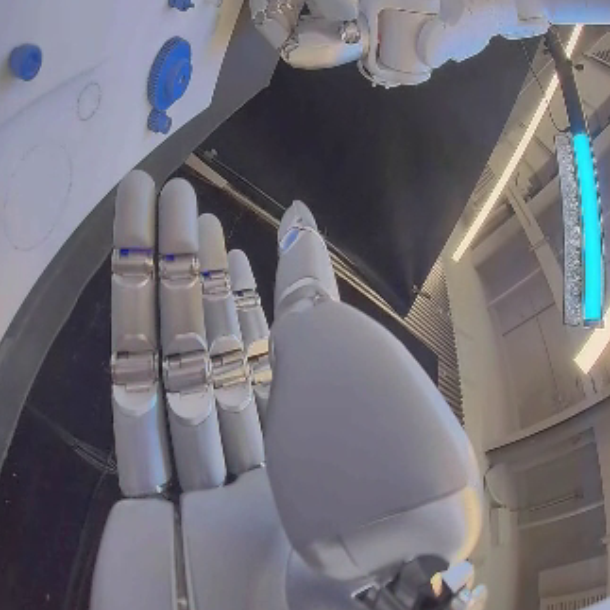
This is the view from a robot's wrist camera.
### Checking: how far is the surface at [140, 84] from my camera right now? A rough figure will do.
171 mm

### Estimate the distance between the camera and the surface at [473, 176]. A rough figure will do.
1141 mm

### What's the camera depth reading for the surface at [393, 167]? A rough figure will do.
1102 mm

